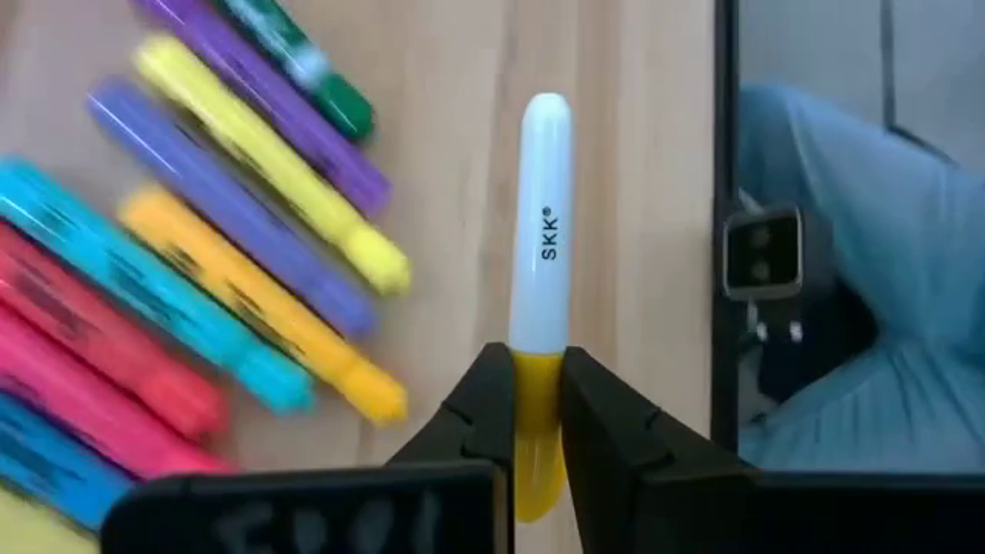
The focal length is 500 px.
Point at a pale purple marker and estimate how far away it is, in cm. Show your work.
Location: (186, 168)
Edges: (217, 227), (248, 193)
Size in pixels = sqrt((248 - 217)^2 + (227 - 193)^2) = 46 px
Physical size ≈ 1.7 cm
Depth = focal length * physical size / size in pixels = 500 * 1.7 / 46 = 18.5 cm
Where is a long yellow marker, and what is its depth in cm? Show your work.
Location: (542, 246)
Edges: (532, 521), (546, 95)
Size in pixels = sqrt((546 - 532)^2 + (521 - 95)^2) = 426 px
Physical size ≈ 9.0 cm
Depth = focal length * physical size / size in pixels = 500 * 9.0 / 426 = 10.6 cm
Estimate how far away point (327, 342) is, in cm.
19.0
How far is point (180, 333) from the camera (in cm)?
17.1
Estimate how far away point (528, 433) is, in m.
0.102
